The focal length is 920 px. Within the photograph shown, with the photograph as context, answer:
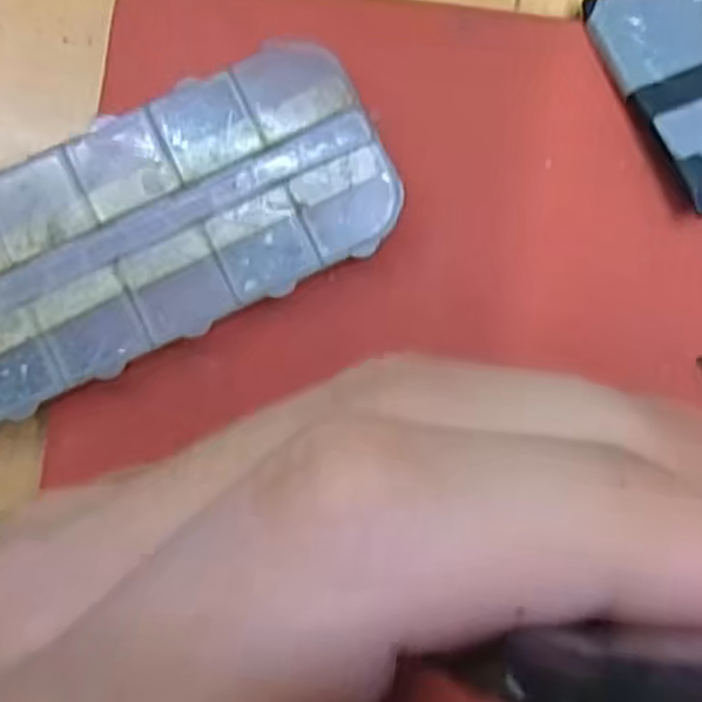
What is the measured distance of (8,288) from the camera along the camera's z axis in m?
0.20

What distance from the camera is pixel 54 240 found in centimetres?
20.0

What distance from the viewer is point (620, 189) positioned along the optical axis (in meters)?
0.21

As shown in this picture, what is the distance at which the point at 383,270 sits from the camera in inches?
8.26

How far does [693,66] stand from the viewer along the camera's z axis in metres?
0.21

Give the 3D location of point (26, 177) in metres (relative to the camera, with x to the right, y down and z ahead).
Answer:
(-0.071, -0.038, 0.202)

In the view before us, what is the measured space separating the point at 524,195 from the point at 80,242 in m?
0.10

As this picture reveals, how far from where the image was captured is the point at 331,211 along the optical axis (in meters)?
0.20

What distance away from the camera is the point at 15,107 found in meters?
0.22

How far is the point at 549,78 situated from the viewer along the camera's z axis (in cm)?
21.5

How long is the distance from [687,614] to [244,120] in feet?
0.49

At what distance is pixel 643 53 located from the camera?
0.21 meters

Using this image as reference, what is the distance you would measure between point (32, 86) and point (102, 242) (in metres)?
0.05

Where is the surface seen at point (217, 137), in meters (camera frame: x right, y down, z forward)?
(-0.029, -0.047, 0.201)

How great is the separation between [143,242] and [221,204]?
0.02m

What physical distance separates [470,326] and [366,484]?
0.15m

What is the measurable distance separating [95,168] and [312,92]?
5.0 cm

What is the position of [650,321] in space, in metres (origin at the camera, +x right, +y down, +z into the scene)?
(0.070, -0.007, 0.214)
